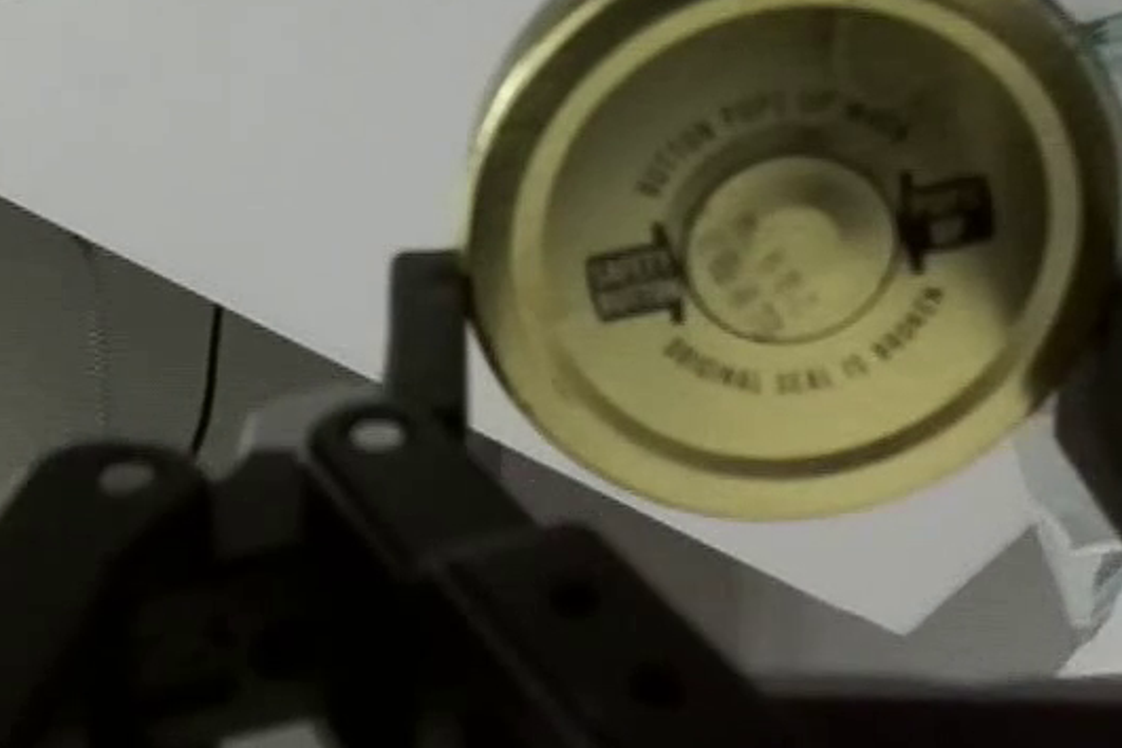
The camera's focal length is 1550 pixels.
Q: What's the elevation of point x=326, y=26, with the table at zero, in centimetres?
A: roughly 0.0 cm
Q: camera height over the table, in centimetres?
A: roughly 42.0 cm
